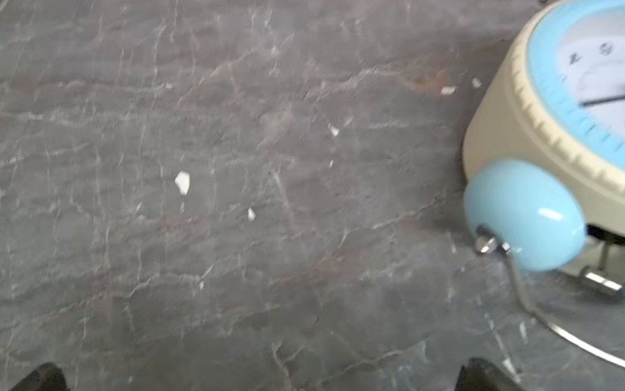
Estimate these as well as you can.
Operator: I need to know which of point (519, 136) and point (60, 128) is farther from the camera.
Robot: point (60, 128)
Operator: please estimate depth for point (234, 319)
(Unit: centimetres)
Robot: 14.3
Operator: Which of point (205, 89) and point (450, 376) is the camera farther from?
Robot: point (205, 89)
Operator: is the camera less than 44 centimetres away from point (5, 119)
Robot: yes
Operator: What distance is point (173, 327) from the camera at in centimetres?
Robot: 14.1
Operator: Next, the distance between point (205, 89) and point (60, 128). (Unit: centimetres)
Robot: 7.3
